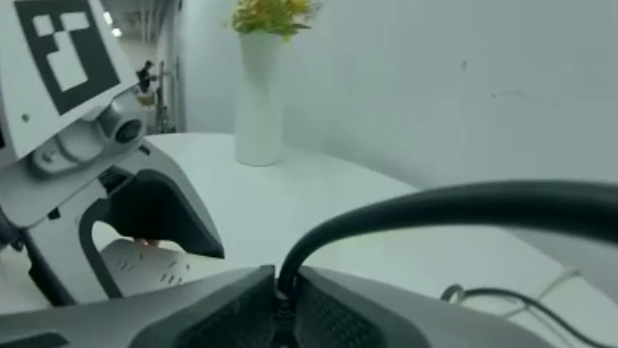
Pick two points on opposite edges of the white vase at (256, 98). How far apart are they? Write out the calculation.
Physical size ≈ 7.4 cm
Edges: (238, 98), (279, 100)
Apparent size = √((279 − 238)² + (100 − 98)²) = 41 px
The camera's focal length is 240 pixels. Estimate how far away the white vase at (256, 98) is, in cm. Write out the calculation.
Depth = focal length × physical size / apparent size = 240 × 7.4 / 41 = 43.3 cm
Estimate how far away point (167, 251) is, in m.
0.175
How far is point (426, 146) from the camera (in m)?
0.386
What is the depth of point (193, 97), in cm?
208.9
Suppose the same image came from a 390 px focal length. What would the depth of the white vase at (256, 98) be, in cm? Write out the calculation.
Depth = focal length × physical size / apparent size = 390 × 7.4 / 41 = 70.4 cm
